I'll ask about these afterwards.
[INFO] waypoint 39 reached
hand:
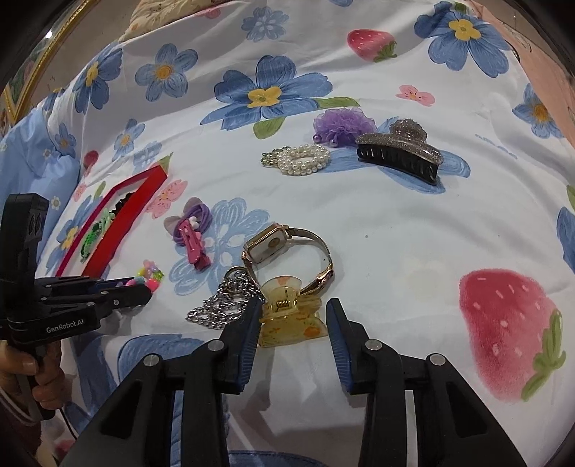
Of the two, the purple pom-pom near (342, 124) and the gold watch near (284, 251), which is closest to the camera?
The gold watch.
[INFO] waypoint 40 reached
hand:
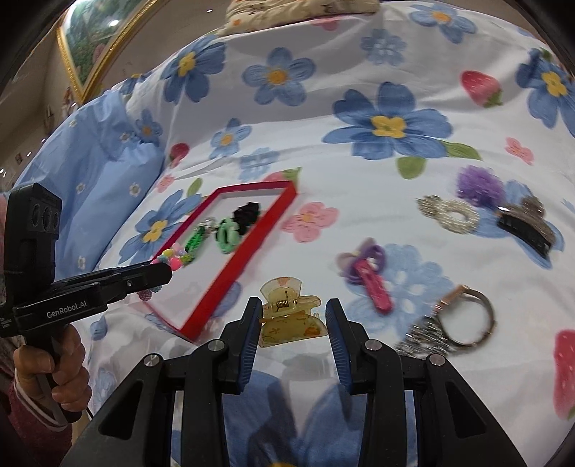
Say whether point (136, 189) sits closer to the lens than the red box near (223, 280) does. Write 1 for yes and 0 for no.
0
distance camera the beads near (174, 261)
Around 0.183 meters.
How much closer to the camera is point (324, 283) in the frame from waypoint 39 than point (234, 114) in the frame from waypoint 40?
0.387 meters.
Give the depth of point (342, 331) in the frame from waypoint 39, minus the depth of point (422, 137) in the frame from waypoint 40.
-0.257 meters.
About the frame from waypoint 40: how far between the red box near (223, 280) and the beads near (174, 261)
Around 0.087 meters.
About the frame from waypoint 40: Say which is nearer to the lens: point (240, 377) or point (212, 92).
Point (240, 377).
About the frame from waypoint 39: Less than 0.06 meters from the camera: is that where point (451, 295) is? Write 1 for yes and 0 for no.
0
